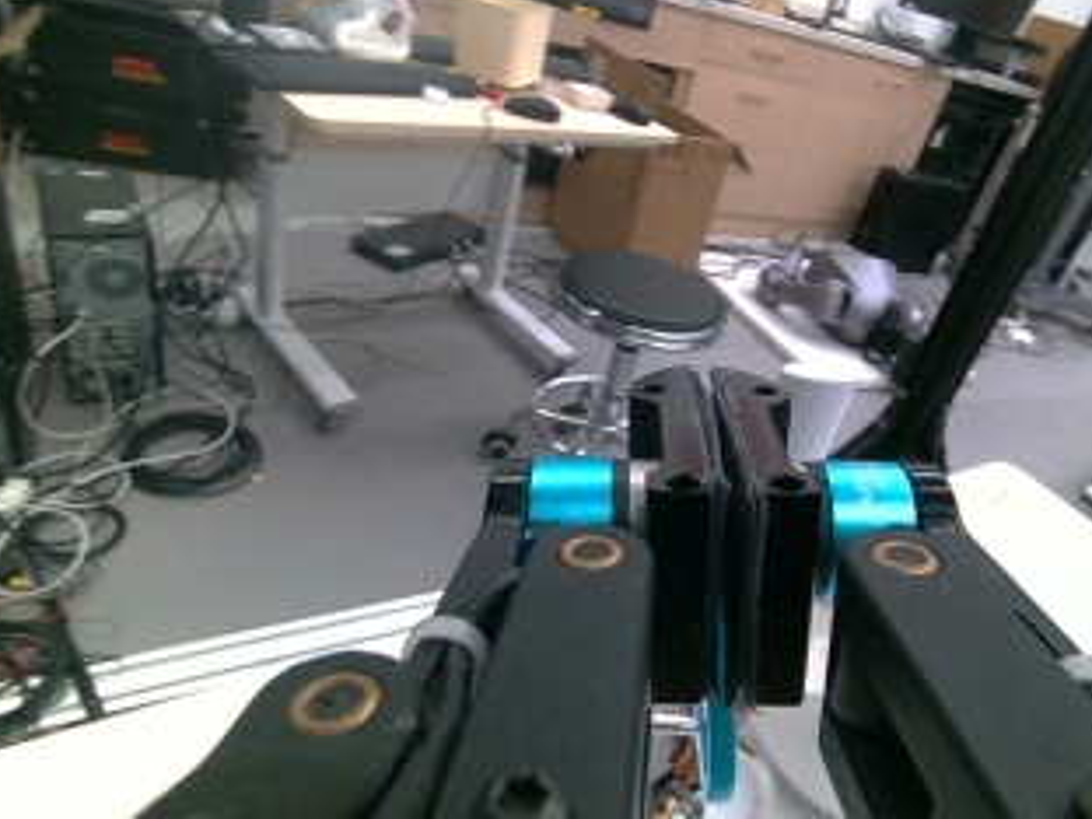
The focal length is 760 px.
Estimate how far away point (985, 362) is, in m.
2.706
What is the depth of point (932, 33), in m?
3.373
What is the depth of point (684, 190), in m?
2.236
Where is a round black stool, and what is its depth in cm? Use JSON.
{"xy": [649, 302], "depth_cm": 132.1}
